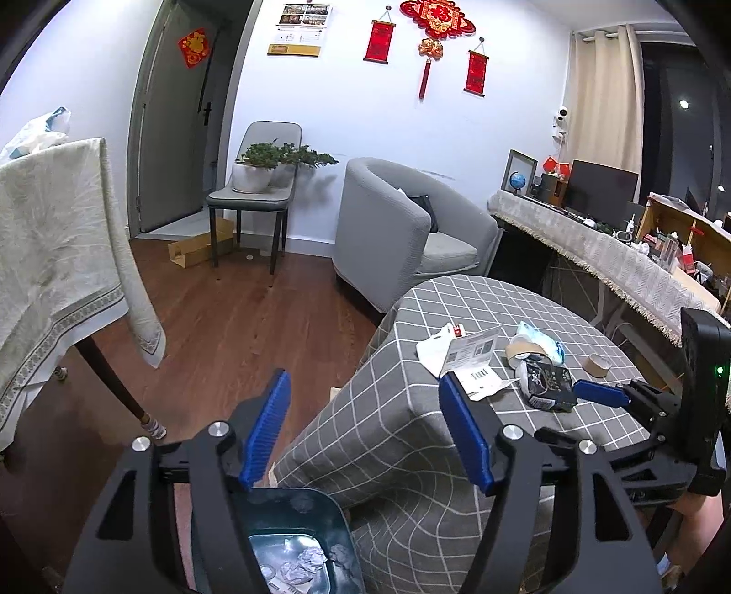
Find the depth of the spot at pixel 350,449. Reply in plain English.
11.2in, roughly.

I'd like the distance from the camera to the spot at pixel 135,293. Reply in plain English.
The camera is 14.4in from the spot at pixel 135,293.

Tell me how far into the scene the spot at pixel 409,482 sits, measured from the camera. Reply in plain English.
Depth: 11.3in.

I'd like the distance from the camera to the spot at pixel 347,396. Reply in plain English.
12.5in.

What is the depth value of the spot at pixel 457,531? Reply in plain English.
The camera is 6.6in from the spot at pixel 457,531.

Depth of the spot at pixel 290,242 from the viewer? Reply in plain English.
Maybe 67.5in.

